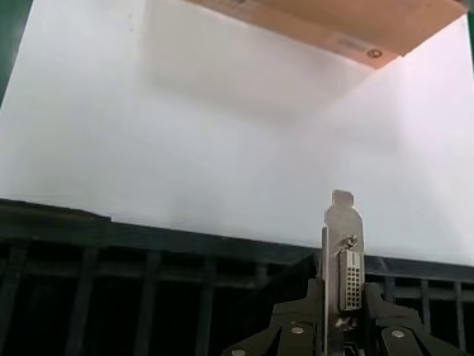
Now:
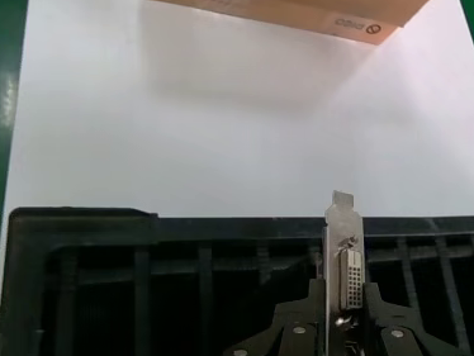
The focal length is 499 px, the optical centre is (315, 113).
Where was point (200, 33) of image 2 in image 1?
[202, 32]
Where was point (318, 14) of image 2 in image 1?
[321, 31]
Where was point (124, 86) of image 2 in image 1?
[118, 74]
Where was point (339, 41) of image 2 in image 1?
[339, 59]
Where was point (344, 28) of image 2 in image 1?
[345, 48]
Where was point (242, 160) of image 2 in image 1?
[220, 163]
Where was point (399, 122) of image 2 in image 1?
[383, 149]
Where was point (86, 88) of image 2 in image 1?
[81, 70]
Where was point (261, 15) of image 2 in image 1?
[265, 24]
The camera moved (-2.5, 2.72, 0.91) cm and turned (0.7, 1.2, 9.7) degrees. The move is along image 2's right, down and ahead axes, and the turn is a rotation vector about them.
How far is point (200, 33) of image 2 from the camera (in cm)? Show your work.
Match in image 1: (202, 32)
Lens distortion: small
Without the rotation = (202, 32) rotated by (-0.7, -1.2, -9.7) degrees = (180, 59)
Shift in y = 59 − 33 = 26 px
Pixels from centre = 59 − 113 = -54 px
Depth = (focal length × move down − pixels from centre × move ahead) ÷ shift = (499 × 2.72 − (-54) × 0.91) ÷ 26 = (1357.28 − (-49.14)) ÷ 26 = 1406.42 ÷ 26 = 54.1 cm
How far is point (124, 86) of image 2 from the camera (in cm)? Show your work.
Match in image 1: (118, 74)
Lens distortion: small
Without the rotation = (118, 74) rotated by (-0.7, -1.2, -9.7) degrees = (103, 115)
Shift in y = 115 − 86 = 29 px
Pixels from centre = 115 − 113 = 2 px
Depth = (focal length × move down − pixels from centre × move ahead) ÷ shift = (499 × 2.72 − 2 × 0.91) ÷ 29 = (1357.28 − 1.82) ÷ 29 = 1355.46 ÷ 29 = 46.7 cm
